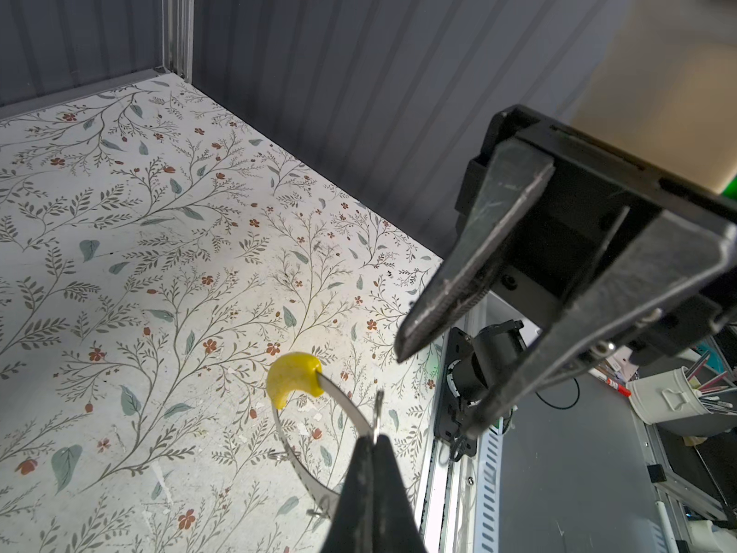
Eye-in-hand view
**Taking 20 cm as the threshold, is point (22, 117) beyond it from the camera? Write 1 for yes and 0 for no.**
1

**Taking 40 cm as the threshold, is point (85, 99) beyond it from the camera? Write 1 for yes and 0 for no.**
1

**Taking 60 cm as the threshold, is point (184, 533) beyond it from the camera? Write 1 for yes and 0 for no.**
0

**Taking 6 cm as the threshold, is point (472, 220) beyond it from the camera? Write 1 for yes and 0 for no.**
1

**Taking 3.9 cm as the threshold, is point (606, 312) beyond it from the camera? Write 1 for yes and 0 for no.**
1

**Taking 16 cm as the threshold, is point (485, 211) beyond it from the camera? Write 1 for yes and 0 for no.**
0

